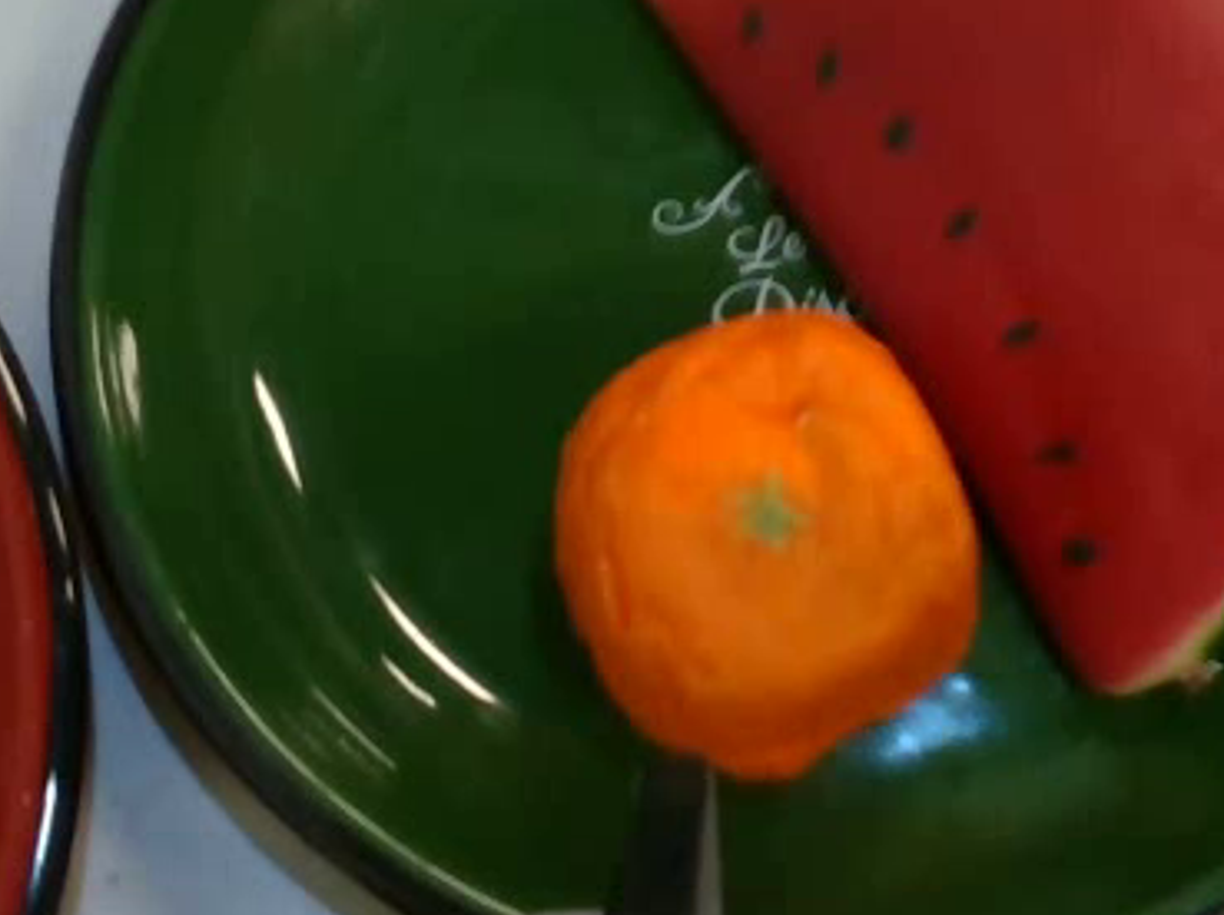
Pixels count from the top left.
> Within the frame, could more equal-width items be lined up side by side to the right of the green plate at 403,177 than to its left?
Yes.
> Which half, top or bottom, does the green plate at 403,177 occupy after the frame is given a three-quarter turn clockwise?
Bottom.
